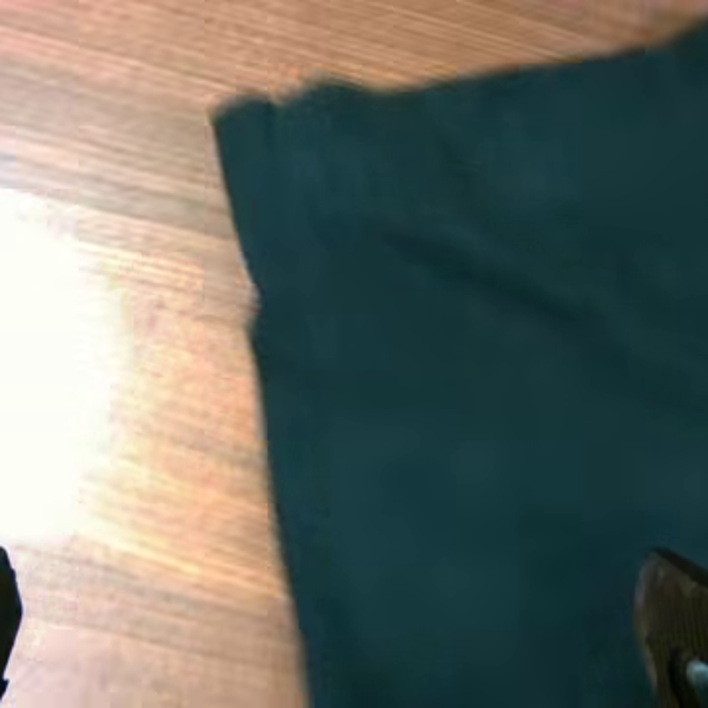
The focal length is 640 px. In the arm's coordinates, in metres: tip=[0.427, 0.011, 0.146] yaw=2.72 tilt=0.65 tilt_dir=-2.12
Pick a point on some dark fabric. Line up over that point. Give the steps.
Dark fabric: pixel (587, 374)
Going straight down, the gripper lands at: (289, 515)
Error right in the image ≈ 0.125 m
Error up in the image ≈ 0.059 m
Image right, in the arm's axes = (cos(yaw), sin(yaw)) = (cos(2.72), sin(2.72)) = (-0.912, 0.409)
Image up, in the arm's axes = (-sin(yaw), cos(yaw)) = (-0.409, -0.912)
Move = error right * image right + error up * image up = 0.125 * (-0.912, 0.409) + 0.059 * (-0.409, -0.912) = (-0.138, -0.003) m
Target = tip + move = (0.427, 0.011) + (-0.138, -0.003) = (0.289, 0.008) m
Distance to move = sqrt((-0.138)^2 + (-0.003)^2) = 0.138 m
Lined up to begin with (within 0.02 m)? 0.138 >= 0.02, so no
